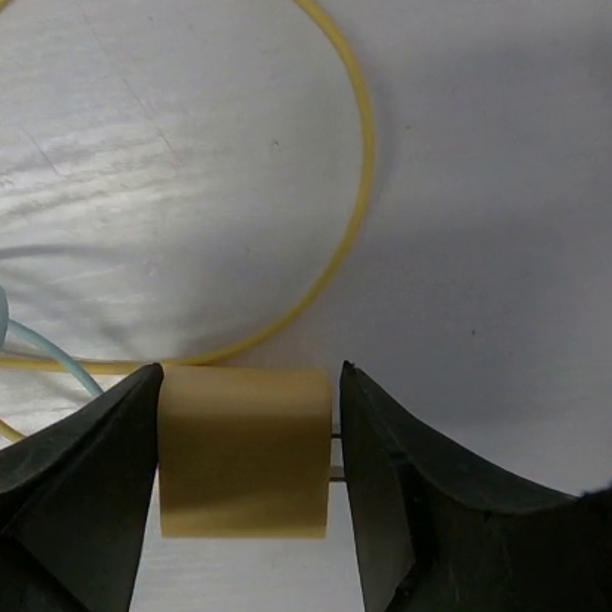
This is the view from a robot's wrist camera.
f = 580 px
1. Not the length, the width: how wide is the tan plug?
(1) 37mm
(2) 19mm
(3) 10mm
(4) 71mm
1
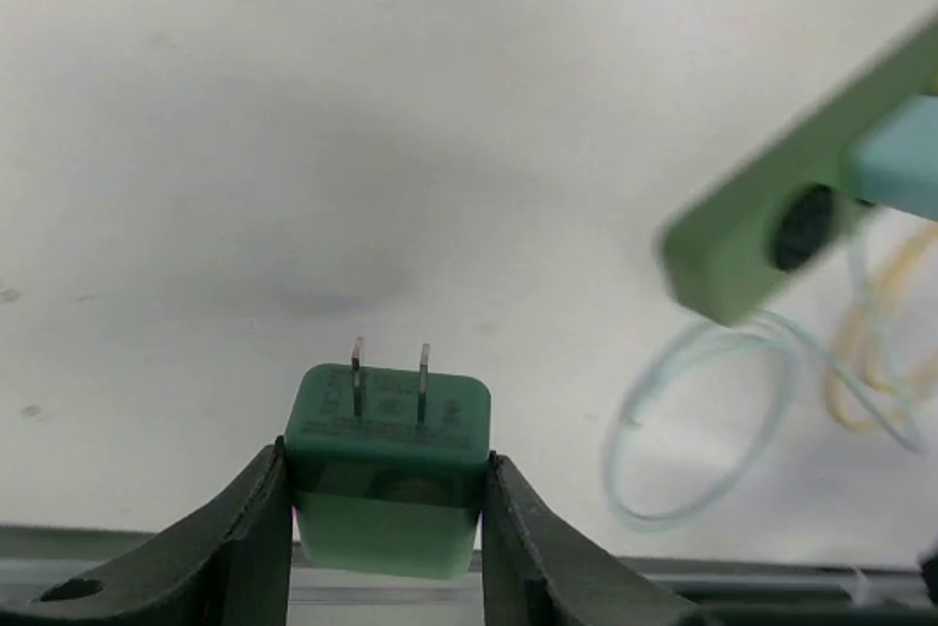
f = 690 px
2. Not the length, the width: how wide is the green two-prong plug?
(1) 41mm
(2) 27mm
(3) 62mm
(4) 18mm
1
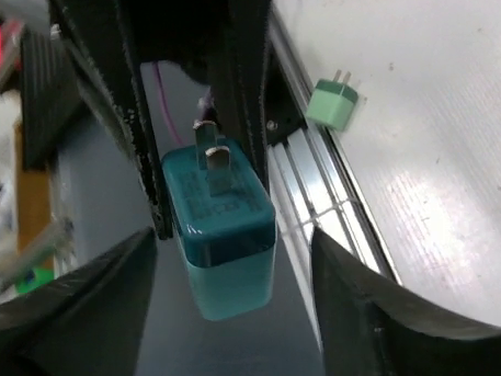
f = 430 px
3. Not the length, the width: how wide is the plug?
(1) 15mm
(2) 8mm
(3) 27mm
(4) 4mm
3
